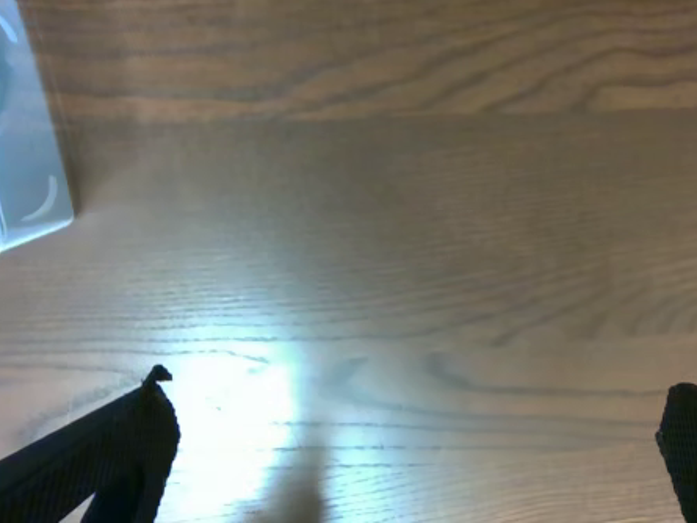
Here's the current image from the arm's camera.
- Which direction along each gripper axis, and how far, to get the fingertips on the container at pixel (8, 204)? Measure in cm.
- Move the gripper 22.4 cm to the left, 2.7 cm down and 18.6 cm forward.
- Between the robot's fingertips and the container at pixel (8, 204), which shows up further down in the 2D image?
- In the 2D image, the robot's fingertips appear further down.
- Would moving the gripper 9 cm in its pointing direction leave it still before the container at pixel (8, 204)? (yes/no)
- Yes
